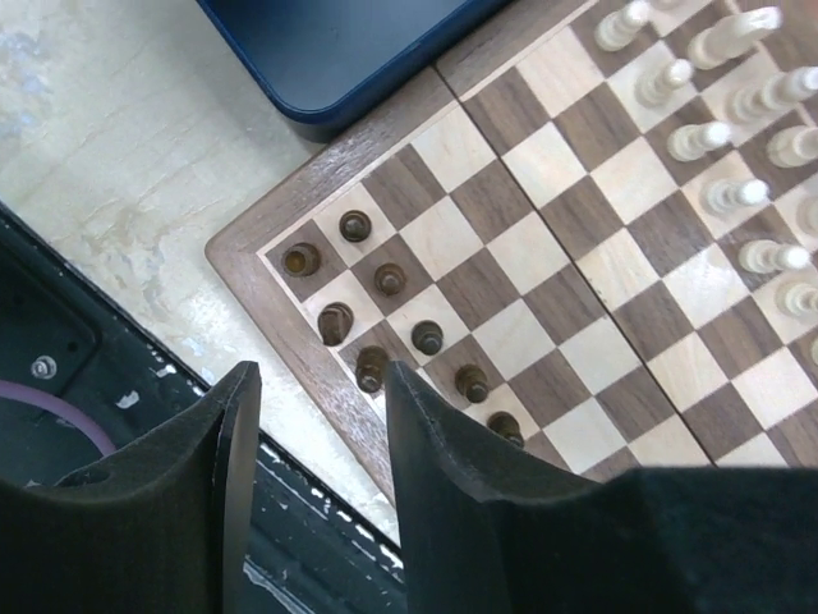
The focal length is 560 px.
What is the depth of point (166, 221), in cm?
30.6
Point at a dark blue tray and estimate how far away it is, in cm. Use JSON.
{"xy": [331, 51], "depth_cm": 28.1}
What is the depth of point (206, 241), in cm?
30.5
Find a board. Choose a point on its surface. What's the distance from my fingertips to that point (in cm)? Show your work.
Where the fingertips would meet: pixel (322, 372), depth ≈ 15.0 cm
Board: pixel (519, 186), depth ≈ 26.3 cm
Forward = object depth - fingertip depth = 26.3 - 15.0 = 11.3 cm
Right of the fingertips ≈ 9.2 cm
Down from the fingertips ≈ -7.7 cm
Straight-line distance = √(forward² + right² + down²) = √(11.3² + 9.2² + (-7.7)²) = 16.5 cm
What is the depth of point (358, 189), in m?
0.270
